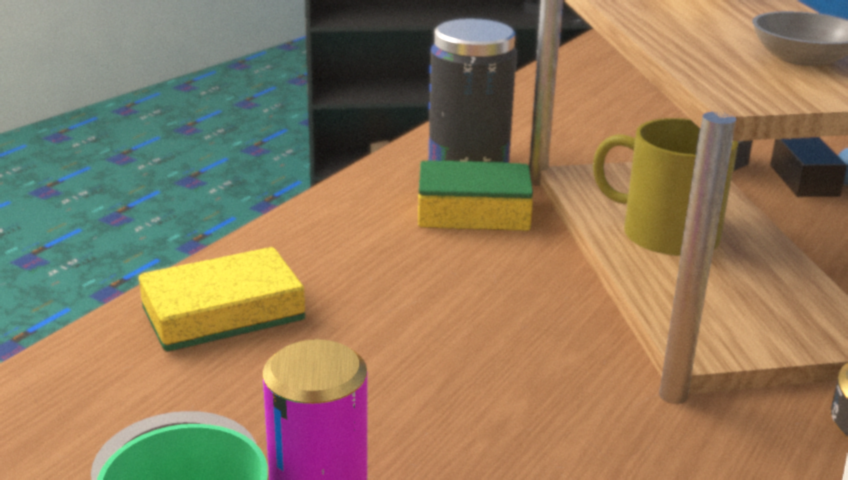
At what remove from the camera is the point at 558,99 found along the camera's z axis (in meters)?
1.26

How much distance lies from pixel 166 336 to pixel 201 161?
1964 millimetres

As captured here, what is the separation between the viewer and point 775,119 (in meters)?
0.66

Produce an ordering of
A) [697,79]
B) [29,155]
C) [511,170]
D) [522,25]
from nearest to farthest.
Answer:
[697,79], [511,170], [522,25], [29,155]

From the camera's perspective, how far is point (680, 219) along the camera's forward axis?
877 millimetres

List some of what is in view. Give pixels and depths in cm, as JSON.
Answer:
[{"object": "mug", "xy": [659, 182], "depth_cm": 87.0}, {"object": "jar", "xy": [472, 91], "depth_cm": 99.1}]

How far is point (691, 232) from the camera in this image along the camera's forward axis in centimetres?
67.8

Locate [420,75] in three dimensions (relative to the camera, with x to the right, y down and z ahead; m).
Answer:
(-0.008, -0.357, 2.296)

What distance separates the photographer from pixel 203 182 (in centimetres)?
257.2

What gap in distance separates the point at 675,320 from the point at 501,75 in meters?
0.36

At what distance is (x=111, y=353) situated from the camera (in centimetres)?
77.7

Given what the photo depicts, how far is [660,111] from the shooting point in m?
1.24

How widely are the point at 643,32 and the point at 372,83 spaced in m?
1.49

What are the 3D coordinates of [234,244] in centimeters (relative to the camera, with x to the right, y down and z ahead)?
(-16.6, 0.4, 92.8)

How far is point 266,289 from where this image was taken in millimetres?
803

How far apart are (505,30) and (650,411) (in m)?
0.43

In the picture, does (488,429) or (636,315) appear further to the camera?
(636,315)

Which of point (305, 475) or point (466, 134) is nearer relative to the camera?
point (305, 475)
